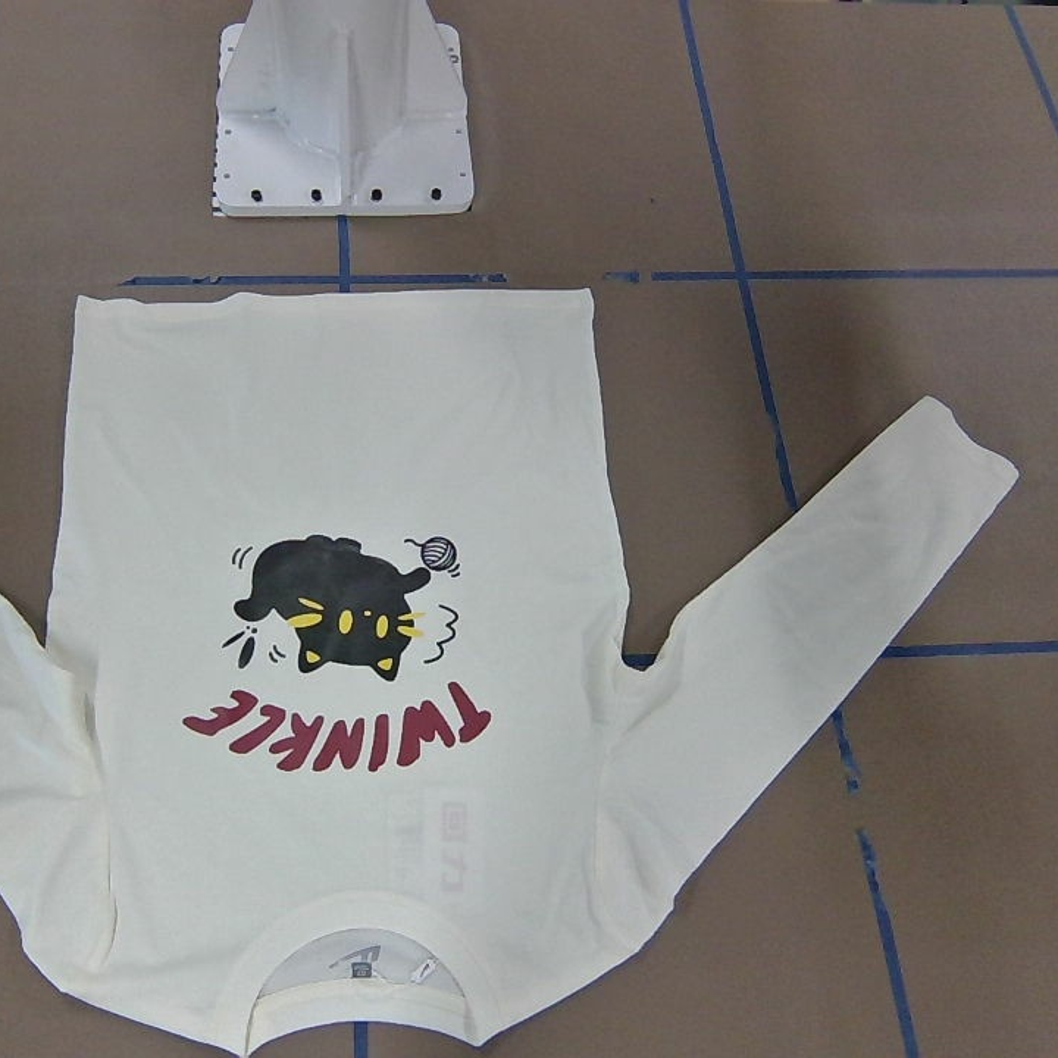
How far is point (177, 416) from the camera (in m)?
0.922
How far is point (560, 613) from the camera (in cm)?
86.3
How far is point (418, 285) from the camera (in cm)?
100.3
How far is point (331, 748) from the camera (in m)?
0.806
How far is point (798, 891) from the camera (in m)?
0.778
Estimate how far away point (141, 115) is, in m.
1.072
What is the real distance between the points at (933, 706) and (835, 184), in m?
0.567
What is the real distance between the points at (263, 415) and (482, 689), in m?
0.320
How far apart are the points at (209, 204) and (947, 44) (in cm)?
87.8
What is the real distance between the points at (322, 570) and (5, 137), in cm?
59.8
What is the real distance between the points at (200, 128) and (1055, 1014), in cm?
110.3
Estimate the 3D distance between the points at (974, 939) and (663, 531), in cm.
39.6
